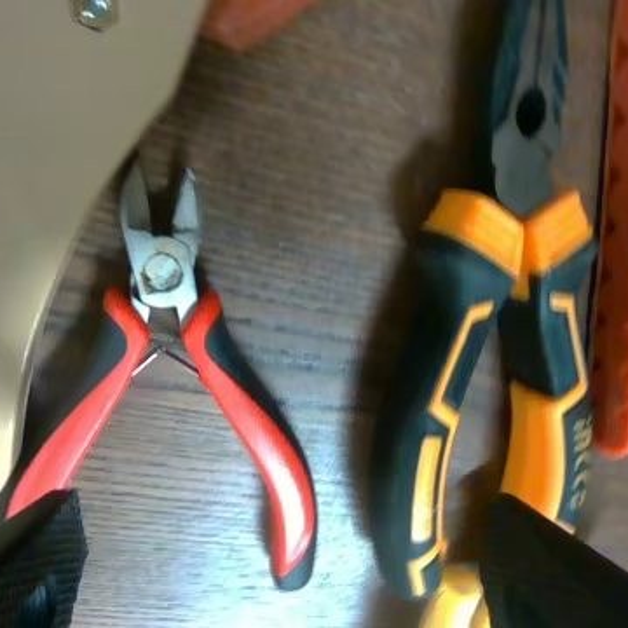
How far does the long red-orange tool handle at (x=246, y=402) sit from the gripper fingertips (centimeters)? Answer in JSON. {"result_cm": 3.6}
